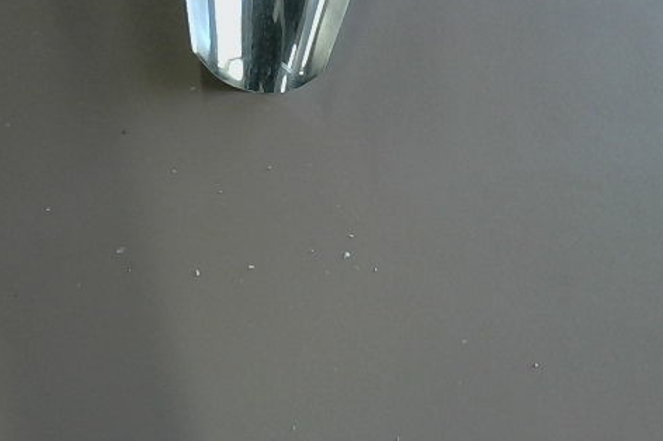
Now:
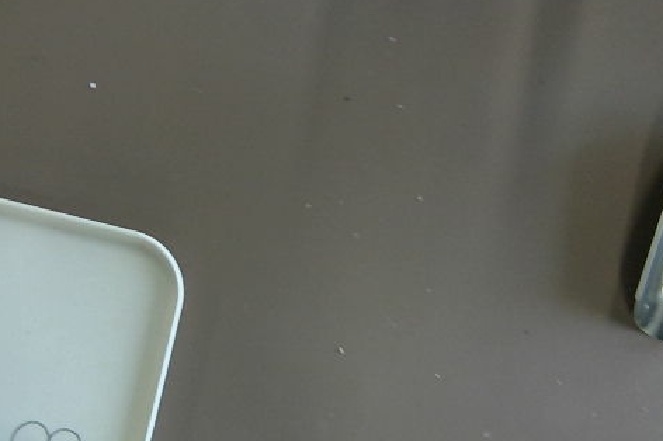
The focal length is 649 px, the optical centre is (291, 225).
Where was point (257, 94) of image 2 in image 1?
out of view
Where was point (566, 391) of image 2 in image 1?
[186, 178]
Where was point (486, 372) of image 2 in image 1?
[99, 188]
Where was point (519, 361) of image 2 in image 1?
[127, 165]
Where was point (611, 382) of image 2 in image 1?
[228, 154]
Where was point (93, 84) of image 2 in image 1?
out of view
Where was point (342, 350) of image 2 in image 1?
out of view
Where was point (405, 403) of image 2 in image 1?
[28, 248]
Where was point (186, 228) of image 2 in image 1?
out of view
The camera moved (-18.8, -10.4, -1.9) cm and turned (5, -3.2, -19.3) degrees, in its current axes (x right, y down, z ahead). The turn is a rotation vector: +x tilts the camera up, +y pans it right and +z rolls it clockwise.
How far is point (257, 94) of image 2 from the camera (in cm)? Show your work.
Match in image 1: out of view, so can't triangulate
Depth ≈ 37.8 cm
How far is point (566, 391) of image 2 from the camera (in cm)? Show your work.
Match in image 1: (186, 178)
Lens distortion: small
Corrected for the turn = (186, 178) rotated by (-5, 3.2, 19.3) degrees = (234, 208)
Disparity in x = 234 − 566 = -332 px
Pixels from centre = 234 − 291 = -57 px
Depth = (focal length × move right − pixels from centre × move ahead) / disparity = (649 × (-18.8) − (-57) × (-1.9)) / (-332) = (-12201.2 − 108.3) / (-332) = -12309.5 / (-332) = 37.1 cm
